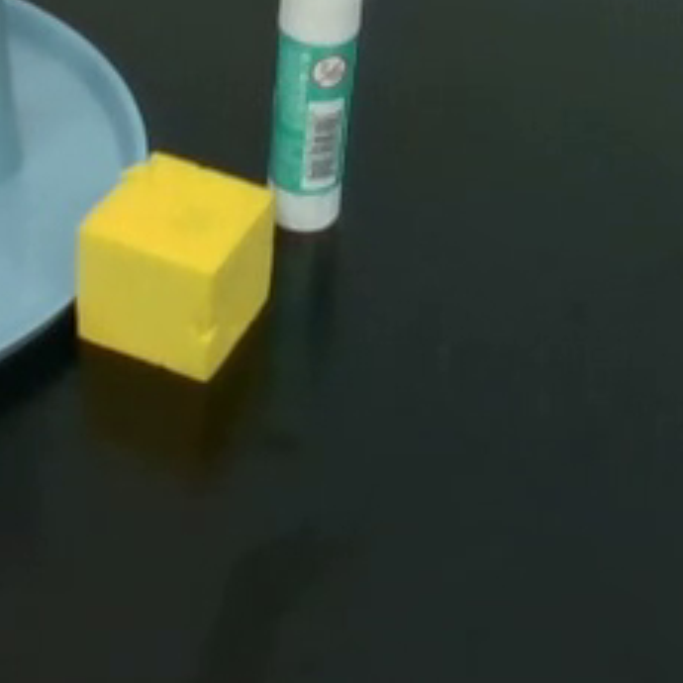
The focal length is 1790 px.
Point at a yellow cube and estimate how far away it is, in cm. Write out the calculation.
Location: (179, 244)
Edge pixels: (142, 358), (205, 169)
Size in the image = √((205 − 142)² + (358 − 169)²) = 199 px
Physical size ≈ 4.2 cm
Distance from the camera = focal length × physical size ÷ size in the image = 1790 × 4.2 ÷ 199 = 37.8 cm
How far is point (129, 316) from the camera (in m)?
0.372
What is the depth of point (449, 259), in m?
0.418
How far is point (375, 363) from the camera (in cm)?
38.9
